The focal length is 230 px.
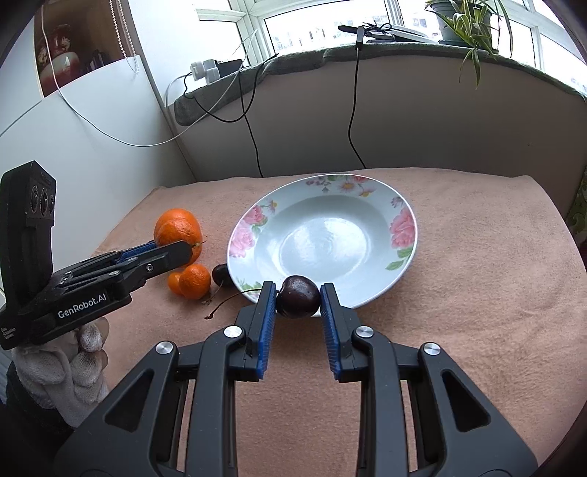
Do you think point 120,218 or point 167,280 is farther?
point 120,218

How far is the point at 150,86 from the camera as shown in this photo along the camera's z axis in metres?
0.435

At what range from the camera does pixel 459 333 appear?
12.3 centimetres

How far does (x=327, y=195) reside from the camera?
259 millimetres

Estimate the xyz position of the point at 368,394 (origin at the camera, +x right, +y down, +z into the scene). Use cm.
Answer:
(2.1, 4.6, 4.9)

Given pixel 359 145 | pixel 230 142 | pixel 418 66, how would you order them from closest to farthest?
1. pixel 418 66
2. pixel 359 145
3. pixel 230 142

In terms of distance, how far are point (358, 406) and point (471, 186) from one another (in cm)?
28.5

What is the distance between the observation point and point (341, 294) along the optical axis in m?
0.163

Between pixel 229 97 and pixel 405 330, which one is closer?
pixel 405 330

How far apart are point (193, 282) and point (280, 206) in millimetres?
130

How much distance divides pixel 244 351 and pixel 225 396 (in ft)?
0.078

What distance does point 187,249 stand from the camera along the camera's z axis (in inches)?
6.06

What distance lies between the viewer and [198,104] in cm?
45.3

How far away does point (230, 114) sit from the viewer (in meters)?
0.454

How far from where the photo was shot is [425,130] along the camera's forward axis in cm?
34.9

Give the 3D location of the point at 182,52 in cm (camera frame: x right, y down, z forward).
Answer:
(-36.1, -57.5, 48.4)

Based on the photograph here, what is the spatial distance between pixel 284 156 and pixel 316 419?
47.9 centimetres
